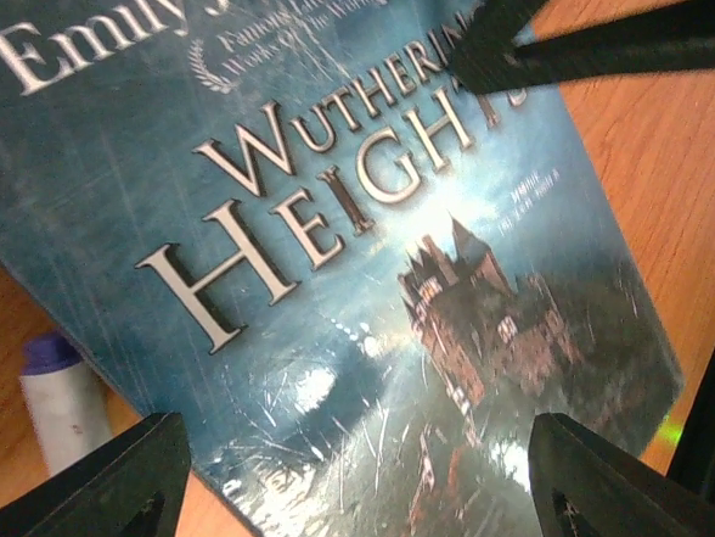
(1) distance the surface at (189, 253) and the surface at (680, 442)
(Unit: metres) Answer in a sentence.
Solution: In the real scene, the surface at (189, 253) and the surface at (680, 442) are separated by 0.246 m, point to point.
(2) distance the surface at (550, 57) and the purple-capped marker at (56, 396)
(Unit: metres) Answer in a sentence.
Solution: In the real scene, the surface at (550, 57) and the purple-capped marker at (56, 396) are separated by 0.134 m, point to point.
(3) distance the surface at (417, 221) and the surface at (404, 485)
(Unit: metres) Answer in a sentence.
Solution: In the real scene, the surface at (417, 221) and the surface at (404, 485) are separated by 0.070 m, point to point.
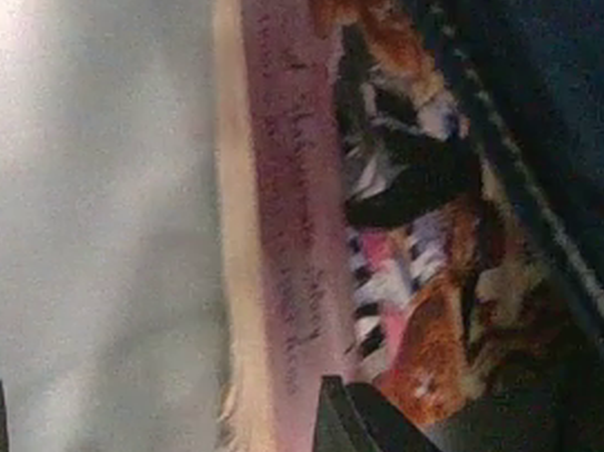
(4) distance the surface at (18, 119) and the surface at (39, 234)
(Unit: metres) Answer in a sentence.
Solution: In the real scene, the surface at (18, 119) and the surface at (39, 234) are separated by 0.028 m, point to point.
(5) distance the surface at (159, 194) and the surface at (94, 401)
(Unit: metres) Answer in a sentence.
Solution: In the real scene, the surface at (159, 194) and the surface at (94, 401) are separated by 0.054 m, point to point.
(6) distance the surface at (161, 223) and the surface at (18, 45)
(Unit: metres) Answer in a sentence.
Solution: In the real scene, the surface at (161, 223) and the surface at (18, 45) are separated by 0.061 m, point to point.
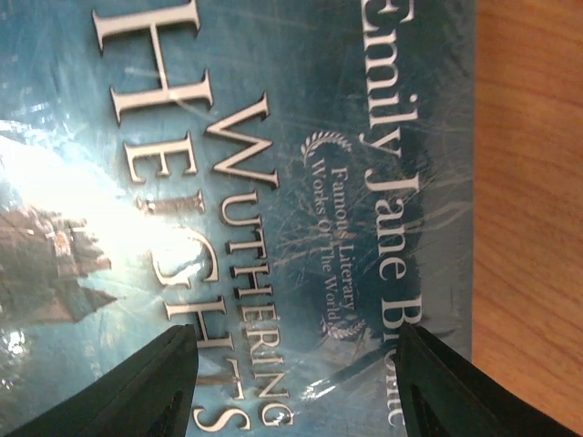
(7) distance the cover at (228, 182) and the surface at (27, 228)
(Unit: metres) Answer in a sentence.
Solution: In the real scene, the cover at (228, 182) and the surface at (27, 228) are separated by 0.056 m, point to point.
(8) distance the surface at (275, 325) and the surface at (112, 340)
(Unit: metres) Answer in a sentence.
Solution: In the real scene, the surface at (275, 325) and the surface at (112, 340) are separated by 0.048 m, point to point.
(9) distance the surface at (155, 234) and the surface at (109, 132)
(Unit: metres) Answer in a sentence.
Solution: In the real scene, the surface at (155, 234) and the surface at (109, 132) are separated by 0.027 m, point to point.
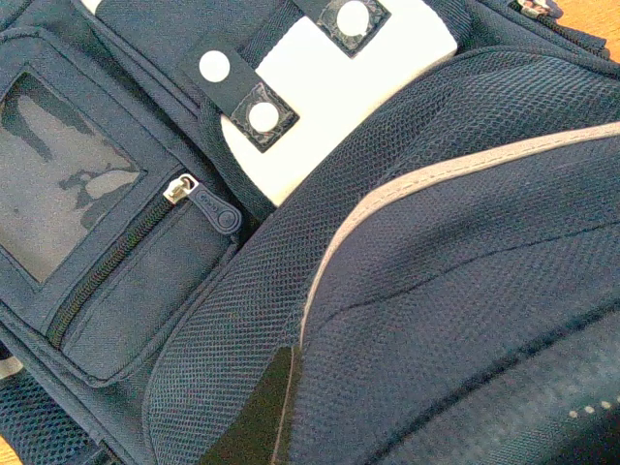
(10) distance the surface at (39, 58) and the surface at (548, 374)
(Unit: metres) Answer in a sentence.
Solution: In the real scene, the surface at (39, 58) and the surface at (548, 374) are separated by 0.301 m, point to point.
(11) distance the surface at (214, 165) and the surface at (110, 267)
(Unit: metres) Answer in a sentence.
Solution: In the real scene, the surface at (214, 165) and the surface at (110, 267) are separated by 0.081 m, point to point.
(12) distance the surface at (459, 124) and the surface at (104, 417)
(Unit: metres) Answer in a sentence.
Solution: In the real scene, the surface at (459, 124) and the surface at (104, 417) are separated by 0.234 m, point to point.
